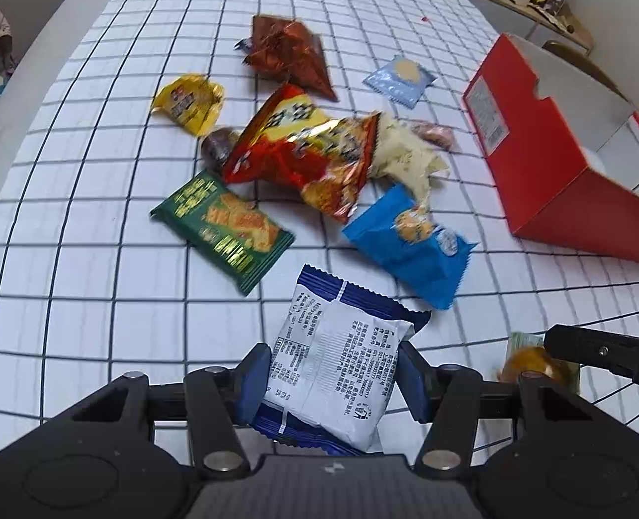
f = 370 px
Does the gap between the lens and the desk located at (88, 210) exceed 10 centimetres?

Yes

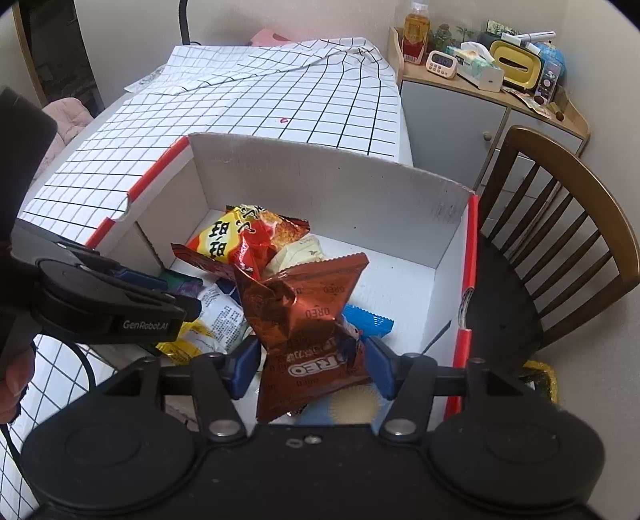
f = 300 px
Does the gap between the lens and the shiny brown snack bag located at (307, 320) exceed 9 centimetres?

Yes

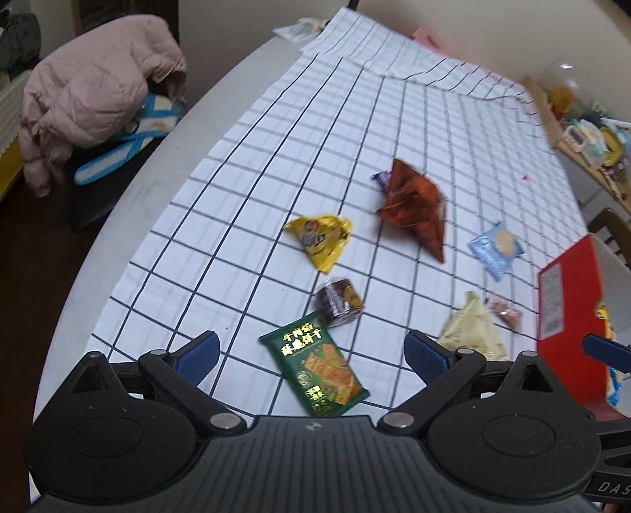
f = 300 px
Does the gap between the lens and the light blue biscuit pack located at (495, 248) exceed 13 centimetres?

Yes

